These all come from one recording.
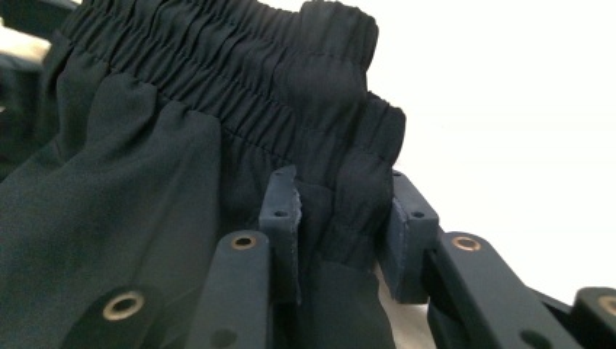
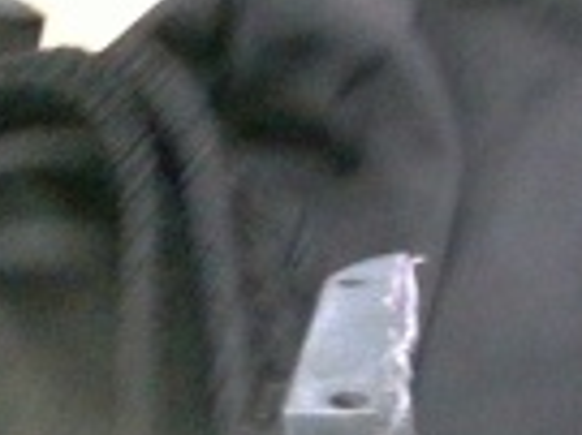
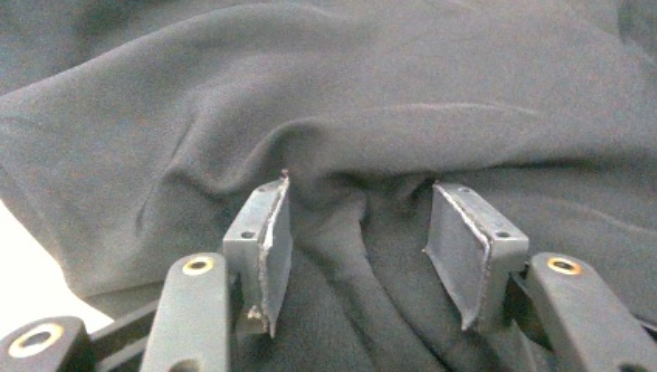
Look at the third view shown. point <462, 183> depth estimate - 114 mm
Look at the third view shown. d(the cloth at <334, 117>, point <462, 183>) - 51 mm
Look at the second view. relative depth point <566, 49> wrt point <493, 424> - 35 mm
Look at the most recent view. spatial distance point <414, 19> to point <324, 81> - 65 mm
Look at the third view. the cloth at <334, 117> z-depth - 123 mm
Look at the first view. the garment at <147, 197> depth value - 115 mm
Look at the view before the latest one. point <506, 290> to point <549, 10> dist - 74 mm
